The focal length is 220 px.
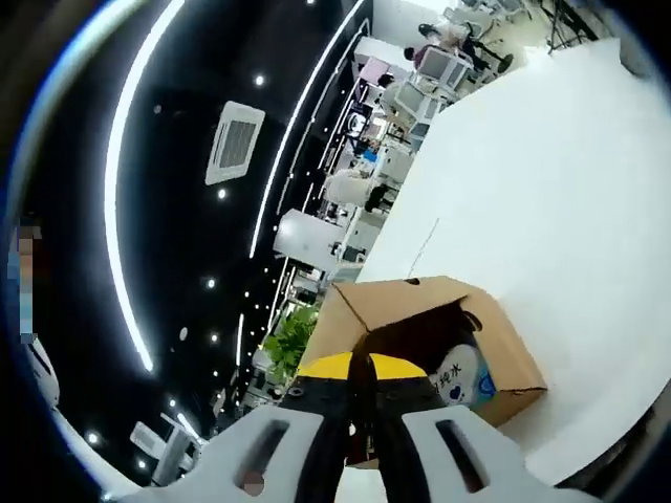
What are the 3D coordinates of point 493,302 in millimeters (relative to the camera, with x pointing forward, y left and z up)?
(208, -156, -51)

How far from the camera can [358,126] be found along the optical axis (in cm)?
303.8

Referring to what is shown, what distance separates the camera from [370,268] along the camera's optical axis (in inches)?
41.83

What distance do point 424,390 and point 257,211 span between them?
4.429m

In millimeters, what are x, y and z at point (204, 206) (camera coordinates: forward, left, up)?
(2352, 1940, 646)

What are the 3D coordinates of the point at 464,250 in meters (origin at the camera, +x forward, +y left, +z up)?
(0.370, -0.204, 0.010)

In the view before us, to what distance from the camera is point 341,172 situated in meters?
2.677

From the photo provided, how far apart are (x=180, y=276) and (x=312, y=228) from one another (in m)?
3.822

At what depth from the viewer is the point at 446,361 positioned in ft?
0.675

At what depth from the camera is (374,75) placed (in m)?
2.587

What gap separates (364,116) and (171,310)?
4.058m

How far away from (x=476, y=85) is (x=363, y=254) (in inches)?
129.64

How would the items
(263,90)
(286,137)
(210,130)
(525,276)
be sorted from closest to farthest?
1. (525,276)
2. (210,130)
3. (263,90)
4. (286,137)

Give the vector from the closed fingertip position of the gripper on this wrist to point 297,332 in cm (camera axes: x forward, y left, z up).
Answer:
(68.4, 23.3, -24.4)

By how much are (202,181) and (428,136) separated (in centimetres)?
247.5

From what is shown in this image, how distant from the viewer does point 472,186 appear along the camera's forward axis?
0.410 metres

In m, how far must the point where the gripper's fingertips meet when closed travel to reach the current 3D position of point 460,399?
0.128

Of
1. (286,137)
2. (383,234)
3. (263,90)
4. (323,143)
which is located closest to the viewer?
(383,234)

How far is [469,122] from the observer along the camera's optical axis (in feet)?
1.642

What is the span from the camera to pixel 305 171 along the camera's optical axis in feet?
18.236

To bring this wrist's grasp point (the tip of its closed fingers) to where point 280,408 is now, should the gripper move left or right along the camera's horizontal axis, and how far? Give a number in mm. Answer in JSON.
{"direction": "left", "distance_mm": 37}

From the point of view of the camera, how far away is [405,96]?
6.155 ft

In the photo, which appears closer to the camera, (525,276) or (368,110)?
(525,276)

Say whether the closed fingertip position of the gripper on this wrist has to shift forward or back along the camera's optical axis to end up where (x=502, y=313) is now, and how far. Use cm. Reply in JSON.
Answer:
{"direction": "forward", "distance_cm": 6.4}

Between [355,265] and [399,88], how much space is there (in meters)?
2.010

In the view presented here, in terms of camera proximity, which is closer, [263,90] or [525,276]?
[525,276]
